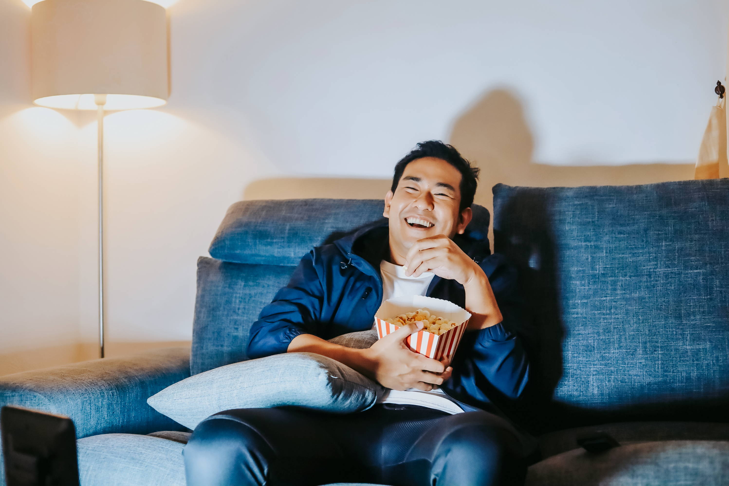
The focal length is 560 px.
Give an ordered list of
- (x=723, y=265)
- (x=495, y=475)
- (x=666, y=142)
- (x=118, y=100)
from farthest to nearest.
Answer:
(x=118, y=100) > (x=666, y=142) > (x=723, y=265) > (x=495, y=475)

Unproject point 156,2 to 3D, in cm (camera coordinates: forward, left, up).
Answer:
(226, 84, 97)

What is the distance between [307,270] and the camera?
5.20ft

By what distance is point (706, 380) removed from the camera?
4.67ft

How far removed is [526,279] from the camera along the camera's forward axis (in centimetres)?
156

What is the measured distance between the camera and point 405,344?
1.20m

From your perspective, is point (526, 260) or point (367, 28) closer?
point (526, 260)

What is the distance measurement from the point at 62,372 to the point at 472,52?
1.64 meters

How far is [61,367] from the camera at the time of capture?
156 centimetres

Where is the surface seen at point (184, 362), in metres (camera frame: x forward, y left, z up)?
(1.83, 0.59, -0.39)

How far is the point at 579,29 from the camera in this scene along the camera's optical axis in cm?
190

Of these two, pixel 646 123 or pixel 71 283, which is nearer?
pixel 646 123

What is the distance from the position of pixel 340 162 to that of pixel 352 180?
0.09m

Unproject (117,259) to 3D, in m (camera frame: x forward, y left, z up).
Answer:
(2.38, 1.05, -0.07)

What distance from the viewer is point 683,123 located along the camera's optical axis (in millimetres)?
1855

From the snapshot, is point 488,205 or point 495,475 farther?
point 488,205

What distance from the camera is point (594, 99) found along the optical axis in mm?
1904

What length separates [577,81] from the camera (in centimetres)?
191

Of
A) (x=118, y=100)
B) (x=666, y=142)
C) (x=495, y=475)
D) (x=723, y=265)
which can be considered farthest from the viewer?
(x=118, y=100)

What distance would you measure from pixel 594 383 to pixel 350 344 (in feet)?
2.16

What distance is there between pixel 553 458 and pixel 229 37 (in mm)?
1886

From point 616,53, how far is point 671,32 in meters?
0.18

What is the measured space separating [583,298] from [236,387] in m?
0.94
